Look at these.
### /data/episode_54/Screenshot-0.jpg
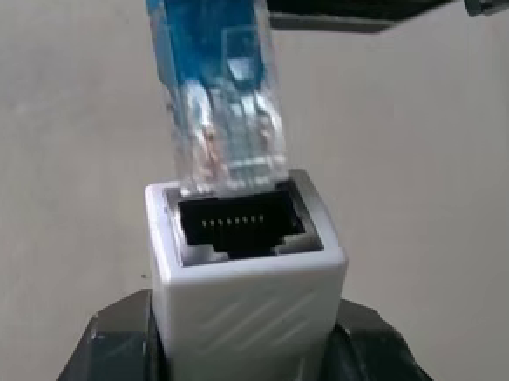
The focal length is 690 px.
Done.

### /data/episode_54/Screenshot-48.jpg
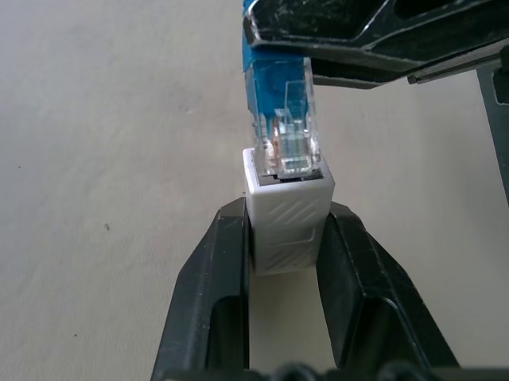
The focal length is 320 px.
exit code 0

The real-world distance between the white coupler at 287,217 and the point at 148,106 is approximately 70 millimetres.
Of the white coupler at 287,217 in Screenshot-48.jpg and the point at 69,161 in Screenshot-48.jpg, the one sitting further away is the point at 69,161 in Screenshot-48.jpg.
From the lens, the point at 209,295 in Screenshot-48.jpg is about 61 millimetres away.
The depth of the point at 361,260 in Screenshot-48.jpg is 66 millimetres.
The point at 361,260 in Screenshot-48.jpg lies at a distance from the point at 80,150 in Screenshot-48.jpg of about 90 millimetres.
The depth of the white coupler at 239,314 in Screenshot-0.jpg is 74 millimetres.
